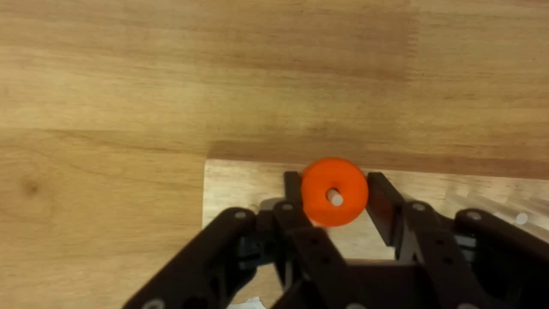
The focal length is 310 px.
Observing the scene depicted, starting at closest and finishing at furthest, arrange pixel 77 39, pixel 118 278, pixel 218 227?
pixel 218 227, pixel 77 39, pixel 118 278

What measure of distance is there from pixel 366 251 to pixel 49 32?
0.210 meters

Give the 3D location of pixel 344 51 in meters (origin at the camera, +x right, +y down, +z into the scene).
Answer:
(0.038, -0.058, 0.174)

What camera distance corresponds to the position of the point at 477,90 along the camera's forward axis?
186mm

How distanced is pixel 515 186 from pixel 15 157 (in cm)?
28.3

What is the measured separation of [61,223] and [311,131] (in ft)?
0.487

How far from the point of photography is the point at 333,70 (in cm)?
17.5

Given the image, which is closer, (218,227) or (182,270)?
(182,270)

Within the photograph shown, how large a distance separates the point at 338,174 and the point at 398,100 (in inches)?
2.48

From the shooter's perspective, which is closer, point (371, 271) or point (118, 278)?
point (371, 271)

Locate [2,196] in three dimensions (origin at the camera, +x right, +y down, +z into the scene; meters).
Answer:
(-0.146, 0.022, 0.169)

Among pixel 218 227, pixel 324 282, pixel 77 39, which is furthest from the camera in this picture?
pixel 77 39

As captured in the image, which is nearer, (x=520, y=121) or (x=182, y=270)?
(x=182, y=270)

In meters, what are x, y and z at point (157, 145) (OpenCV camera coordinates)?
(-0.065, -0.006, 0.172)

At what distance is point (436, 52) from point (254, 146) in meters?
0.117

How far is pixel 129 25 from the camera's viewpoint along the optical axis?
0.528 ft

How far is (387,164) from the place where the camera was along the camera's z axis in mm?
188

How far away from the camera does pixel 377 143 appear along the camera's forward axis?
0.186m

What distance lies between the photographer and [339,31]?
0.565ft

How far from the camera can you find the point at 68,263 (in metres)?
0.179

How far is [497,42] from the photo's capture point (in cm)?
18.3

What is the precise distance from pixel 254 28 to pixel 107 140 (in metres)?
0.100

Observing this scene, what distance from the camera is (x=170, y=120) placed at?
0.561 feet
